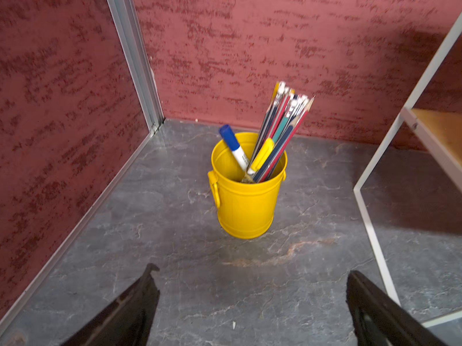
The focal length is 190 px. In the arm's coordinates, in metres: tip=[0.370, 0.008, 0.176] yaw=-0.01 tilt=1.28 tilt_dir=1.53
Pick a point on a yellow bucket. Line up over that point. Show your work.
Yellow bucket: pixel (247, 197)
Going straight down, the gripper lands at: (239, 341)
Gap right in the image ≈ 0.003 m
Gap up in the image ≈ 0.109 m
Image right, in the arm's axes = (cos(yaw), sin(yaw)) = (cos(-0.01), sin(-0.01)) = (1.000, -0.010)
Image up, in the arm's axes = (-sin(yaw), cos(yaw)) = (0.010, 1.000)
Move = gap right × image right + gap up × image up = 0.003 × (1.000, -0.010) + 0.109 × (0.010, 1.000) = (0.004, 0.109) m
New position = tip + move = (0.370, 0.008) + (0.004, 0.109) = (0.374, 0.117) m
Length of the move = √(0.004² + 0.109²) = 0.109 m
Already lined up (within 0.02 m)? 0.109 ≥ 0.02, so no
